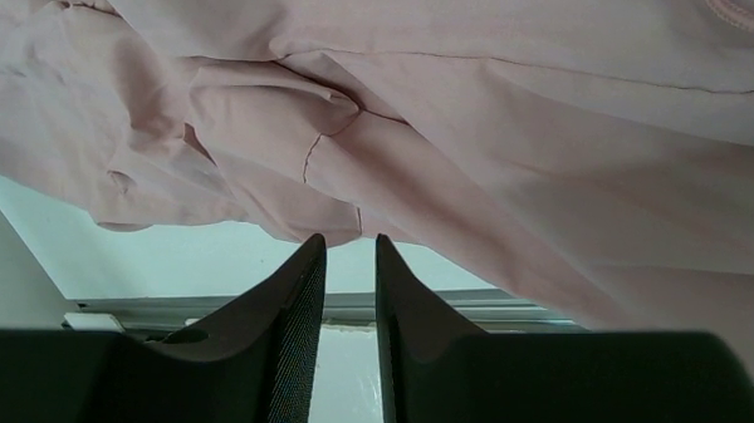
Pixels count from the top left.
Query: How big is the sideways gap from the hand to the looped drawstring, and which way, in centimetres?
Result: right by 13.4cm
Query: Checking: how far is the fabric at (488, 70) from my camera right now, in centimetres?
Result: 23.0cm
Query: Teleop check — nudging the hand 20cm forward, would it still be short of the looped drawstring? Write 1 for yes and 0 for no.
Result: 0
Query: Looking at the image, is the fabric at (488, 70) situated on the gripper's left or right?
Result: right
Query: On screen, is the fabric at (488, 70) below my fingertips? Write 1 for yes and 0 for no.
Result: 0
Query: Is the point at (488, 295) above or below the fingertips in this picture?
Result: below
